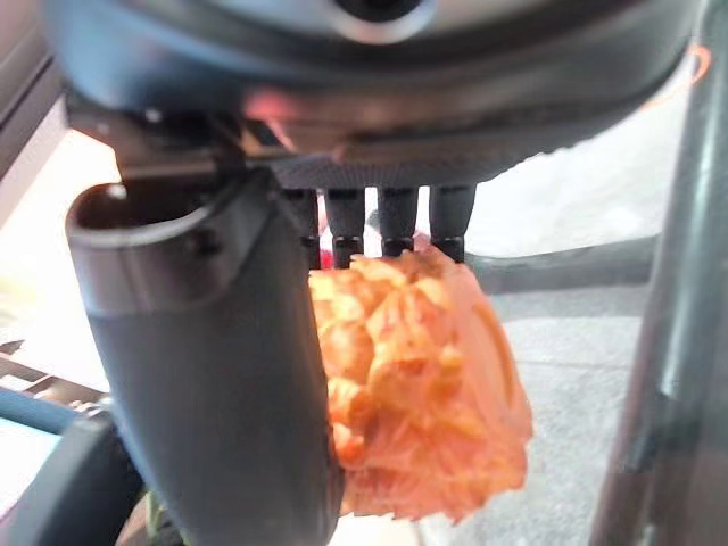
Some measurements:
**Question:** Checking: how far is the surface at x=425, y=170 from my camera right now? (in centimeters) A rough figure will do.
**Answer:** 6 cm

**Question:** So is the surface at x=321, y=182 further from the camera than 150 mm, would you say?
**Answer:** Nope

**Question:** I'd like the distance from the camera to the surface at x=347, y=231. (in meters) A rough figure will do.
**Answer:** 0.13 m

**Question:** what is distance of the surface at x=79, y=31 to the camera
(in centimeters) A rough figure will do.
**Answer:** 4 cm

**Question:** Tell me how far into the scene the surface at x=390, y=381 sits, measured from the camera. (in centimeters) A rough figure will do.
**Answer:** 9 cm

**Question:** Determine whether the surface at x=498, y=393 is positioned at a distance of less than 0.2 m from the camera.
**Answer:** Yep

